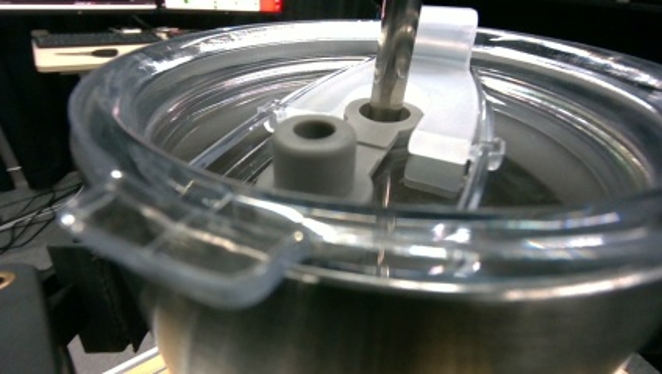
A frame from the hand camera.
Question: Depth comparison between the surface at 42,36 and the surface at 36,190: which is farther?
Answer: The surface at 36,190, I'd say.

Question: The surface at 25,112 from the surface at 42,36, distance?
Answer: Close to 0.43 m.

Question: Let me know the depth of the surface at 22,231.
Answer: The depth is 1.44 m.

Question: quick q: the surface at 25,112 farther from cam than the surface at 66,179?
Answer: no

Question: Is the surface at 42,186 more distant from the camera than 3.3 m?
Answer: no

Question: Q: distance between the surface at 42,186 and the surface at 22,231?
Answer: Just about 0.32 m.

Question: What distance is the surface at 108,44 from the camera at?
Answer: It's about 1.26 m away.

